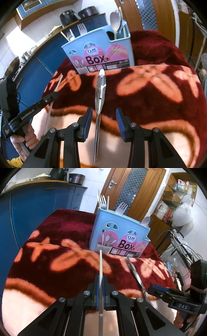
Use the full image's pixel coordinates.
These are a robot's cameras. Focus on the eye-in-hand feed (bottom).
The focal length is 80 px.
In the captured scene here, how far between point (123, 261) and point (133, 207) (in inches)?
52.24

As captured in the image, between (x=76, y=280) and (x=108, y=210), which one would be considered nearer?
(x=76, y=280)

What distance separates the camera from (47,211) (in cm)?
48.8

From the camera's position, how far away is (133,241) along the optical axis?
8.38 inches

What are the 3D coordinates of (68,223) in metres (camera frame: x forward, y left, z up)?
(0.271, 0.126, 0.125)

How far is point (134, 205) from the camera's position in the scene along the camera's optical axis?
1075 millimetres

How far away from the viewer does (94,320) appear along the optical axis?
101 millimetres

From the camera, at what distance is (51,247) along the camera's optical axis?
6.77 inches

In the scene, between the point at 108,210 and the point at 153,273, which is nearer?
the point at 108,210

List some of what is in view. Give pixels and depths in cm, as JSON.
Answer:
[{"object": "pale chopstick", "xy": [100, 266], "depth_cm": 13.5}, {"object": "blue utensil box", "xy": [119, 237], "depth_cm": 19.8}, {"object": "blanket", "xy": [54, 261], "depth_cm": 15.0}]

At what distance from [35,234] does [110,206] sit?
1317mm

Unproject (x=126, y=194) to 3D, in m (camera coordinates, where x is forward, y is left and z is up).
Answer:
(0.982, -0.407, 1.020)

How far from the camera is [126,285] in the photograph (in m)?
0.17

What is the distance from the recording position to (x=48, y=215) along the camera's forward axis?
541mm

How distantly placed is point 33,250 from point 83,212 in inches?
13.91

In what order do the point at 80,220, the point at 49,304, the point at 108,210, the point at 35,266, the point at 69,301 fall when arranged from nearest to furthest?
the point at 69,301
the point at 49,304
the point at 35,266
the point at 108,210
the point at 80,220

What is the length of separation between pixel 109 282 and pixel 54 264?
122 millimetres

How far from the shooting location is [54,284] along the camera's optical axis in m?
0.12
